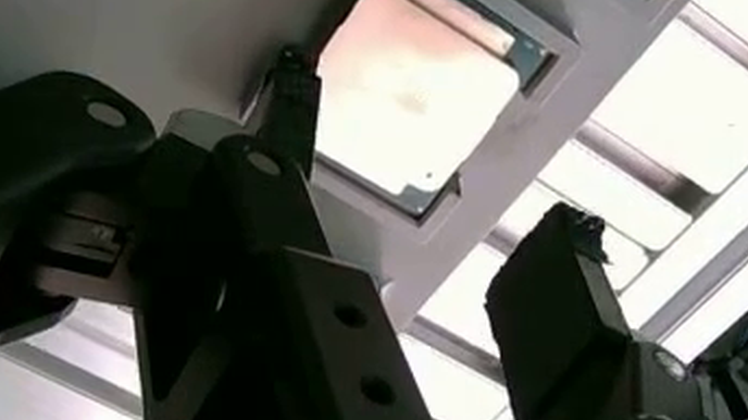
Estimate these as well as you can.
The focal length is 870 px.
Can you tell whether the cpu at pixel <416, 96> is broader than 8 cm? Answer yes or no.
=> No.
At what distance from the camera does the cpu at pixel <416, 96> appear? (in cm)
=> 20.3 cm.
